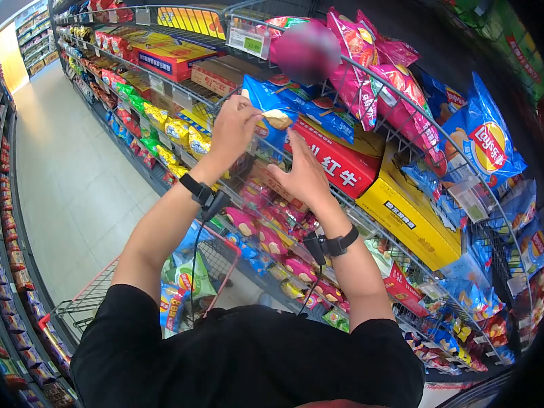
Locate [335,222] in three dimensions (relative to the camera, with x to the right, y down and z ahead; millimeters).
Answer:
(118, 34, 376)

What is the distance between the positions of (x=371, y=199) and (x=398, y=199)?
0.266 feet

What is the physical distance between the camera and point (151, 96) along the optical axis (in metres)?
0.934

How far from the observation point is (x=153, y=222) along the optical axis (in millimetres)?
293

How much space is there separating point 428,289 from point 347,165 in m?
0.417

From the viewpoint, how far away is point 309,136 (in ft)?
1.729

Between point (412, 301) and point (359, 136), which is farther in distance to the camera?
point (412, 301)

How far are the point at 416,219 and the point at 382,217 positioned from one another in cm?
10.4

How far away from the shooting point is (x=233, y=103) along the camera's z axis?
34.9cm

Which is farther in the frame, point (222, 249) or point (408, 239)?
point (222, 249)

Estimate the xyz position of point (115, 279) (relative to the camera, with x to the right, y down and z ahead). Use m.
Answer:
(-0.223, 0.117, 0.227)

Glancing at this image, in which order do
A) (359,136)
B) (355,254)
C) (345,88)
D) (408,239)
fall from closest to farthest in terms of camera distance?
(345,88) → (355,254) → (408,239) → (359,136)

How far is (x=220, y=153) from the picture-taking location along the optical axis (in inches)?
14.21

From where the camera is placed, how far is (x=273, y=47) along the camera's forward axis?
326 mm

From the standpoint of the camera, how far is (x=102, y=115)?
1.440 metres

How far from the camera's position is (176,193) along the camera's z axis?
1.085ft

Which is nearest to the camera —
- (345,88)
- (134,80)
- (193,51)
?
(345,88)

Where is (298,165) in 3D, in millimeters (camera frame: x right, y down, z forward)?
(50, -72, 388)

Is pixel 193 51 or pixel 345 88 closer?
pixel 345 88

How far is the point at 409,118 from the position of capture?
0.995ft

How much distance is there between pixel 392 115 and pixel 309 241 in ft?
0.978

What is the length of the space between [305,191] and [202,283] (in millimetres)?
510

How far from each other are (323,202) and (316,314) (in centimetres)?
107.7
